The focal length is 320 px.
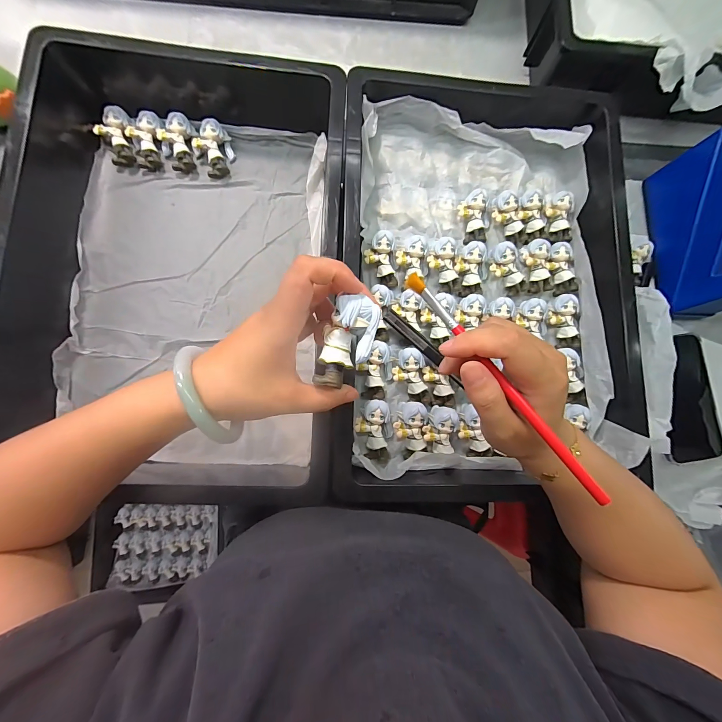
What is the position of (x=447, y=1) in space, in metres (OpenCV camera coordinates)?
(0.118, -0.492, 0.432)

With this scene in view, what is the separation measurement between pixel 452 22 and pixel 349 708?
730 mm

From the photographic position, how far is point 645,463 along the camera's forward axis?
0.310 metres

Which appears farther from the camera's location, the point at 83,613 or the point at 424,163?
the point at 424,163

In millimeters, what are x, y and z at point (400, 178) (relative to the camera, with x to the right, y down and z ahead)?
(48, -223, 387)

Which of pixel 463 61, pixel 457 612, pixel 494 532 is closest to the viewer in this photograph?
pixel 457 612

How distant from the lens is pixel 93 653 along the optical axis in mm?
158

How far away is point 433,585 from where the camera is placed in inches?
8.41

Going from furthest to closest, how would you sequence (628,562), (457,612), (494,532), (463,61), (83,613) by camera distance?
(494,532), (463,61), (628,562), (457,612), (83,613)

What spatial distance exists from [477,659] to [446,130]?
1.640 feet

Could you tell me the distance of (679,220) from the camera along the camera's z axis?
1.325 feet

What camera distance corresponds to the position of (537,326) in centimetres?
36.2

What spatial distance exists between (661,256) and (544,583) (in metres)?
0.607

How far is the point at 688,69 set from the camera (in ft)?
1.207

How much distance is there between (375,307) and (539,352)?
9.5cm

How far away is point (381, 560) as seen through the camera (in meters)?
0.220

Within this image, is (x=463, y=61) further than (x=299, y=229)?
Yes

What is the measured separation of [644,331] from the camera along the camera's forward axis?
36.4cm

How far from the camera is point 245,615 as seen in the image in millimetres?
172

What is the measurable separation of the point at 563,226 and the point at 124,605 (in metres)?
0.530

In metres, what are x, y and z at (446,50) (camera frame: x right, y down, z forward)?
(0.122, -0.444, 0.451)

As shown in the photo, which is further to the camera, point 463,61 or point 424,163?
point 463,61

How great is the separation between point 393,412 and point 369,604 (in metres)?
0.186
